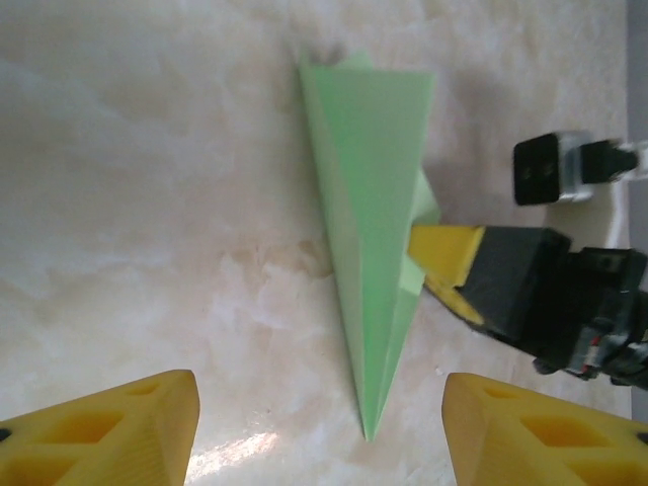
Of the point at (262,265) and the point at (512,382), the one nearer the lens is the point at (262,265).
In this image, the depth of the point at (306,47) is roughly 0.206 m.
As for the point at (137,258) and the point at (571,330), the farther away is the point at (571,330).
